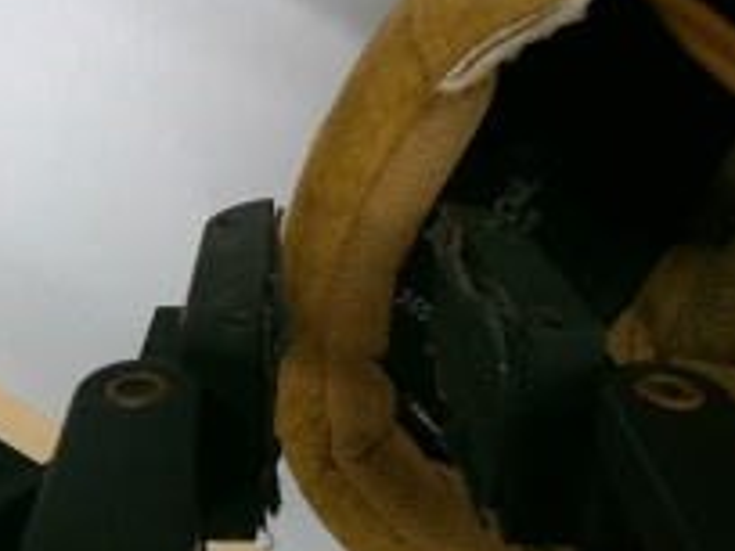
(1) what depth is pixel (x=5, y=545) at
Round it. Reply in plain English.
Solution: The camera is separated from pixel (x=5, y=545) by 7 cm.
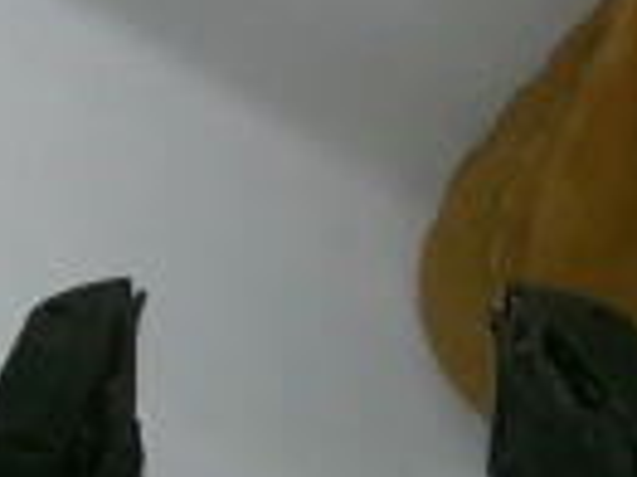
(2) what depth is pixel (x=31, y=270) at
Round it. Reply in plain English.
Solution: The camera is separated from pixel (x=31, y=270) by 24 cm.
